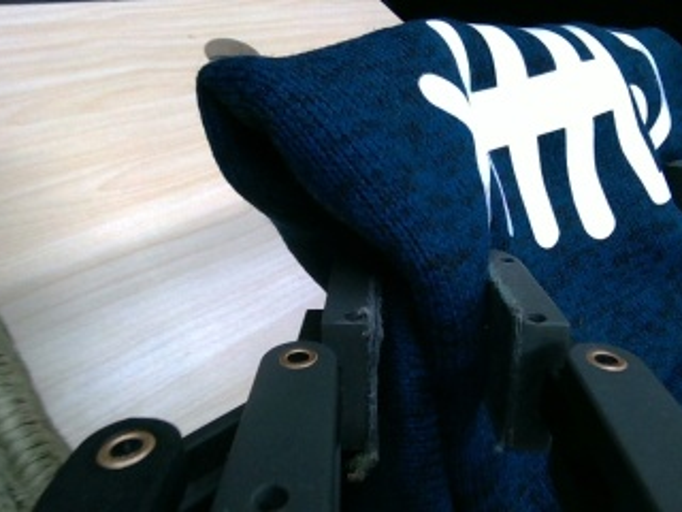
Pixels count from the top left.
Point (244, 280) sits 11.7 inches from the camera.
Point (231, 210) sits 12.7 inches from the camera.
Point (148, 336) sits 10.2 inches from the camera.
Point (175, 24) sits 16.4 inches from the camera.
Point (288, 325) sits 11.3 inches from the camera.
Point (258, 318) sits 11.2 inches from the camera.
